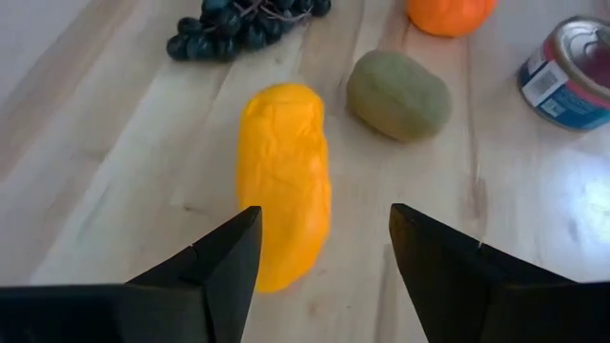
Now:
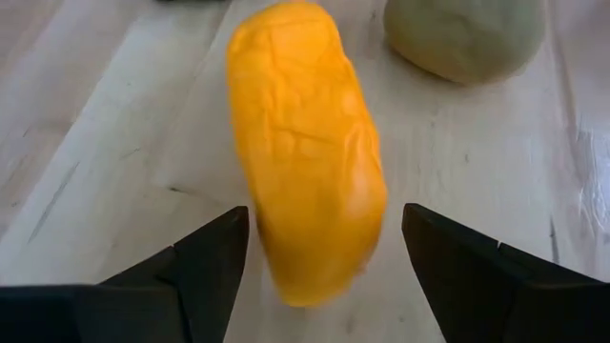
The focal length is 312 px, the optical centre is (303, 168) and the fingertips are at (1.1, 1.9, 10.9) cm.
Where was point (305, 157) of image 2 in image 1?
[280, 196]
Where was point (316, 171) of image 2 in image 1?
[285, 207]
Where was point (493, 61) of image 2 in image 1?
[418, 129]
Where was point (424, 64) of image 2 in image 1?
[374, 124]
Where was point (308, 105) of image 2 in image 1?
[288, 161]
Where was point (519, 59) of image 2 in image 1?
[435, 128]
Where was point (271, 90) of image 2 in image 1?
[266, 146]
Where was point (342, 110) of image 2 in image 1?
[309, 168]
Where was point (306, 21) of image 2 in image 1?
[300, 103]
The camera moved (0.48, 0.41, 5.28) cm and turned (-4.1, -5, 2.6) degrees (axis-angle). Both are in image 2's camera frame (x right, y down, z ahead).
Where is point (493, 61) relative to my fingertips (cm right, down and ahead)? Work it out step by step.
In image 1: (418, 129)
Lens distortion: small
With the camera's turn undone = (418, 129) rotated by (4.1, 5, -2.6) degrees = (449, 98)
Disparity in x = 449 - 493 = -44 px
Pixels from centre = 449 - 303 = 146 px
Depth = (focal length * move right - pixels from centre * move ahead) / disparity = (312 * 0.48 - 146 * 5.28) / (-44) = (149.76 - 770.88) / (-44) = -621.12 / (-44) = 14.1 cm
Right of the camera = (x - centre x) * depth / focal length = (493 - 303) * 14.1 / 312 = 8.6 cm
Down from the camera = (y - centre y) * depth / focal length = (61 - 168) * 14.1 / 312 = -4.8 cm
Offset = (right, down, depth) - fingertips = (8.6, -4.8, 14.1) - (1.1, 1.9, 10.9) = (7.5, -6.7, 3.2) cm
If I closed now, would that point be between the fingertips? no
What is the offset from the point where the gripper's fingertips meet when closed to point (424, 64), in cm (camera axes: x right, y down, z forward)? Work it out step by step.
In image 1: (374, 124)
Lens distortion: small
With the camera's turn undone = (374, 124) rotated by (4.1, 5, -2.6) degrees = (402, 96)
Disparity in y = 96 - 64 = 32 px
Pixels from centre = 96 - 168 = -72 px
Depth = (focal length * move down - pixels from centre * move ahead) / disparity = (312 * 0.41 - (-72) * 5.28) / 32 = (127.92 - (-380.16)) / 32 = 508.08 / 32 = 15.9 cm
Right of the camera = (x - centre x) * depth / focal length = (424 - 303) * 15.9 / 312 = 6.2 cm
Down from the camera = (y - centre y) * depth / focal length = (64 - 168) * 15.9 / 312 = -5.3 cm
Offset = (right, down, depth) - fingertips = (6.2, -5.3, 15.9) - (1.1, 1.9, 10.9) = (5.1, -7.2, 5.0) cm
If I closed now, would that point be between the fingertips? no
